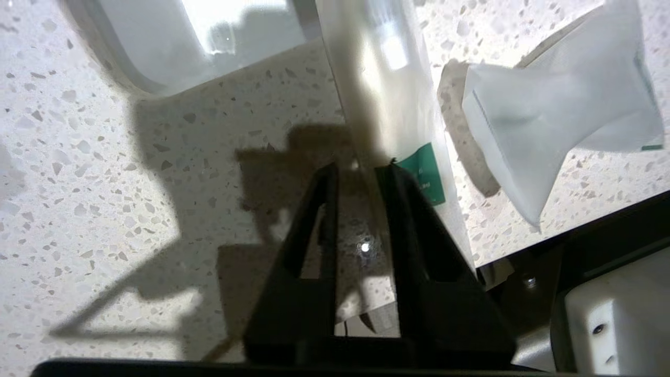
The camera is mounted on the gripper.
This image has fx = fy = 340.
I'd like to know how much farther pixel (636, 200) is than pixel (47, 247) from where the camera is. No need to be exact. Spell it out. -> Thirty-five millimetres
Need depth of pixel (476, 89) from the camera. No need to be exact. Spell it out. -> One hundred nineteen millimetres
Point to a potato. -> Potato not visible
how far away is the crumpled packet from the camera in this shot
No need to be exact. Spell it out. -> One hundred sixteen millimetres
